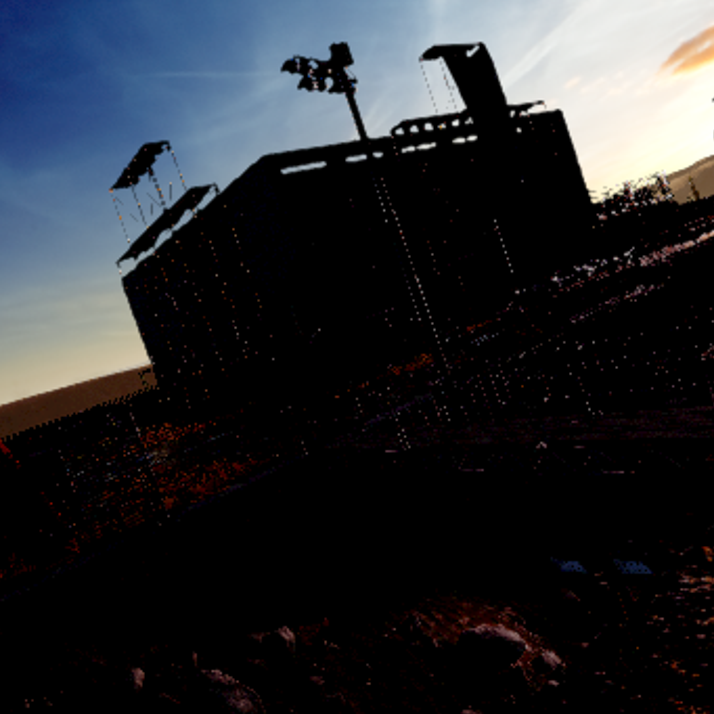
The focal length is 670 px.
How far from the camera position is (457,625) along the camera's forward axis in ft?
56.2

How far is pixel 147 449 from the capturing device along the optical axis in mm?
34296

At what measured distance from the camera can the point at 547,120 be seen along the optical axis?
44.6 m

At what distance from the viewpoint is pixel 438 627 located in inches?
657

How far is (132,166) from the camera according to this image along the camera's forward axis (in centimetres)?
4172

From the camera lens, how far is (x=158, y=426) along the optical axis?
44.8 metres

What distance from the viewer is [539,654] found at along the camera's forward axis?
1705 centimetres
